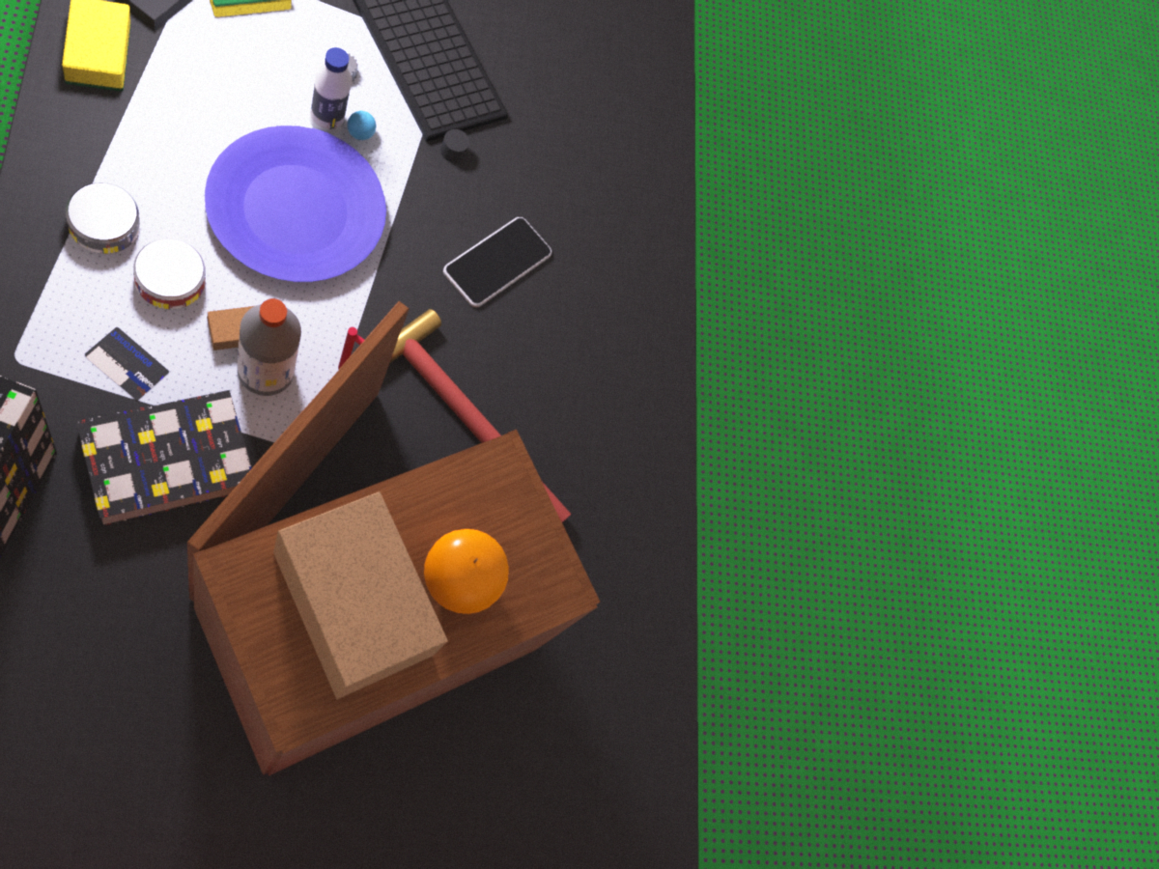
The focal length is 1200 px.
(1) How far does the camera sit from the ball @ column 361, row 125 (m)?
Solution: 1.63 m
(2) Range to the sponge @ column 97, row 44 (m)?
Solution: 1.55 m
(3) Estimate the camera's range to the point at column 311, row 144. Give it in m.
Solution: 1.62 m
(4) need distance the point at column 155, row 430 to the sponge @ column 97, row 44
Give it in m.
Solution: 0.53 m
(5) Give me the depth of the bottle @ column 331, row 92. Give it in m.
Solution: 1.56 m
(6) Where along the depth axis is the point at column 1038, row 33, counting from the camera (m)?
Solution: 3.11 m
